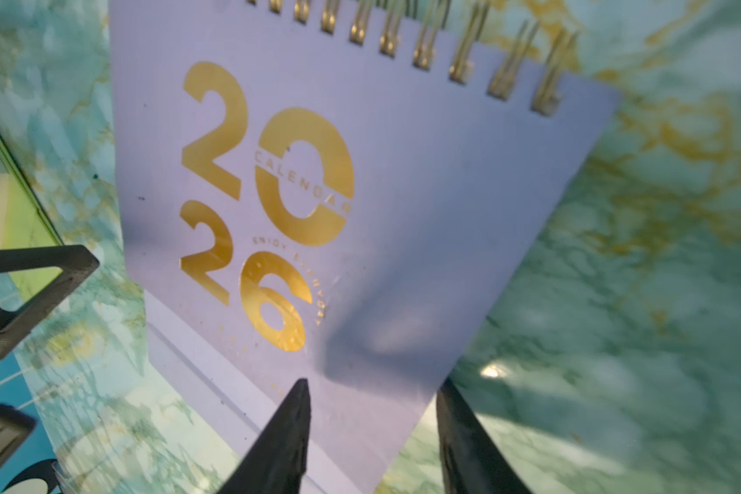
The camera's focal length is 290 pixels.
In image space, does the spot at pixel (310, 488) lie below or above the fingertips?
Below
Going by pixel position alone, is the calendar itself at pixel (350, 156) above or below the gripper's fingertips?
Above
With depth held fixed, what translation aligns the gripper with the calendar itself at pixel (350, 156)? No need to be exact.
Left: 0 centimeters and up: 7 centimeters
